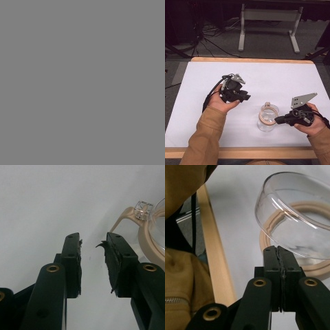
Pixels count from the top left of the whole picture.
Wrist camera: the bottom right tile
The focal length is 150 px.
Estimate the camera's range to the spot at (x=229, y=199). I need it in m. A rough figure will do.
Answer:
0.32 m
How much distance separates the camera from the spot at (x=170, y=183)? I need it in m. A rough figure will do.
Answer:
0.27 m
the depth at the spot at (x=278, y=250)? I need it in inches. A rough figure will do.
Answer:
4 in
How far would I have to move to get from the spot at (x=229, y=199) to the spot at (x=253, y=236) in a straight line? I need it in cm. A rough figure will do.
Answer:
11 cm
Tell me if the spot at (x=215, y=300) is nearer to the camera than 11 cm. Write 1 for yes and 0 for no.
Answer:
0
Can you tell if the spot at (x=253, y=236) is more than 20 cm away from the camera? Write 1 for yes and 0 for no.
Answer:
1
